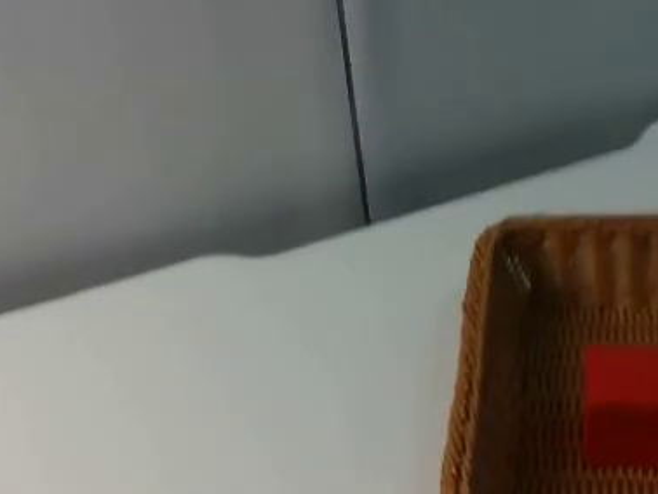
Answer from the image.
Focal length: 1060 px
the depth at the spot at (655, 430)? A rough figure will do. Answer in a sentence.
The spot at (655, 430) is at a depth of 0.60 m.

the depth at the spot at (255, 404)? A rough figure will do. Answer in a sentence.
The spot at (255, 404) is at a depth of 0.71 m.

the depth at the spot at (615, 126)? A rough figure will do. Answer in a sentence.
The spot at (615, 126) is at a depth of 0.97 m.

the depth at the spot at (96, 173)? A rough figure will do. Answer in a sentence.
The spot at (96, 173) is at a depth of 0.84 m.

